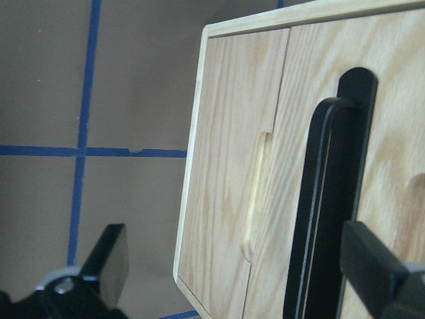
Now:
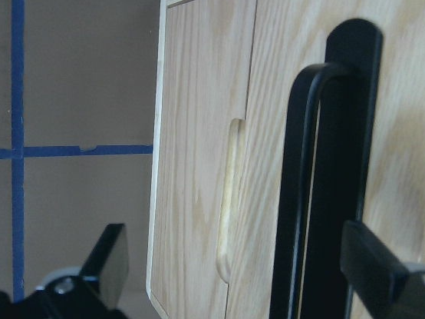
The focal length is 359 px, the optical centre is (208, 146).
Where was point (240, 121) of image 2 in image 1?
[267, 133]
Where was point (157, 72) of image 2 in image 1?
[195, 90]
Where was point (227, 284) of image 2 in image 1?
[250, 263]
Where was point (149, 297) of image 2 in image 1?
[175, 281]
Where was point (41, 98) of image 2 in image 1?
[103, 108]
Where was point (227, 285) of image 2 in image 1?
[250, 264]
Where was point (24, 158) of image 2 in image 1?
[86, 157]
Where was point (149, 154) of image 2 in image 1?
[184, 158]
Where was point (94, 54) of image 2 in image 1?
[146, 74]
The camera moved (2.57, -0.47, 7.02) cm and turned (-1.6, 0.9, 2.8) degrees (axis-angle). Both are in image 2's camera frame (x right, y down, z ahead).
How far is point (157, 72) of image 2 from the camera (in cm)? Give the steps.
Same point in image 1: (195, 90)
Lens distortion: small
Without the rotation = (195, 90) rotated by (1.6, -0.9, -2.8) degrees = (186, 80)
Parallax in x = 186 - 157 = 29 px
Pixels from centre = 186 - 208 = -22 px
Depth = (focal length · move right - pixels from centre · move ahead) / parallax = (359 · 2.57 - (-22) · 7.02) / 29 = (922.63 - (-154.44)) / 29 = 1077.07 / 29 = 37.1 cm
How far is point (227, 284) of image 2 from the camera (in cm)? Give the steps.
Same point in image 1: (250, 263)
Lens distortion: small
Without the rotation = (250, 263) rotated by (1.6, -0.9, -2.8) degrees = (249, 250)
Parallax in y = 250 - 284 = -34 px
Pixels from centre = 250 - 146 = 104 px
Depth = (focal length · move down - pixels from centre · move ahead) / parallax = (359 · (-0.47) - 104 · 7.02) / (-34) = (-168.73 - 730.08) / (-34) = -898.81 / (-34) = 26.4 cm
